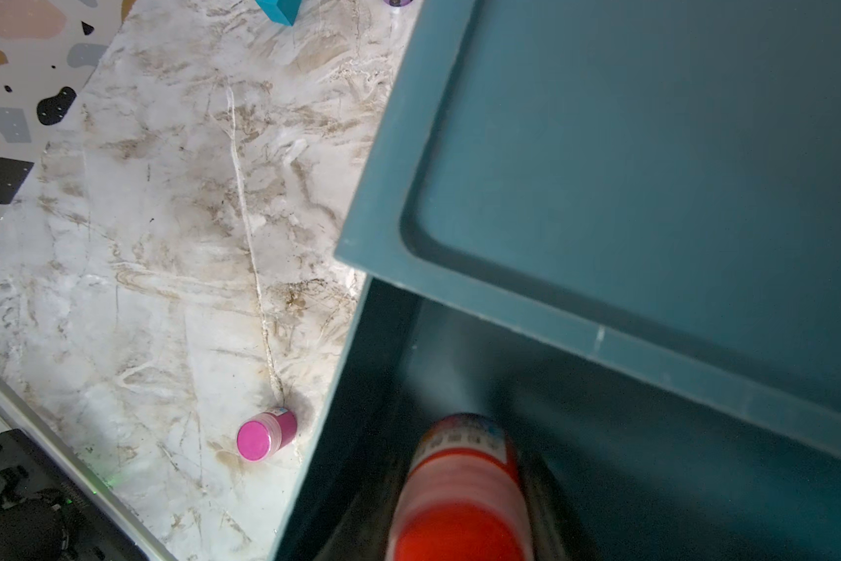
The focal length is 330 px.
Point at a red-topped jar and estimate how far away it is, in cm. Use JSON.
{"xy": [457, 540], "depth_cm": 6.5}
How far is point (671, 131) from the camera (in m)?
0.07
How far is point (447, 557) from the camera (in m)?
0.06
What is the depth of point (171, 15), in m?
0.35
